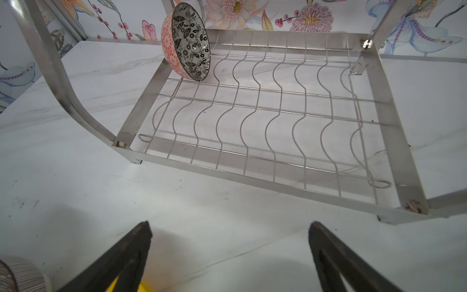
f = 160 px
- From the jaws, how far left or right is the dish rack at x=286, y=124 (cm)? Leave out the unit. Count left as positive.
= -9.6
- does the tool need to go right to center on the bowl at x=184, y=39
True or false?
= False.
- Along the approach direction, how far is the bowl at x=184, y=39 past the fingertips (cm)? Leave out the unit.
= 30.8
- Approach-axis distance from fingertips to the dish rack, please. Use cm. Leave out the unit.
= 19.7
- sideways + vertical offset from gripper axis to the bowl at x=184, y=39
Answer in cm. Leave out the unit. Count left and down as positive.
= (9.0, -11.1)
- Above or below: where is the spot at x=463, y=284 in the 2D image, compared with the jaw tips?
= Below.
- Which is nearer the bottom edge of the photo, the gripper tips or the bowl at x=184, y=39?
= The gripper tips.
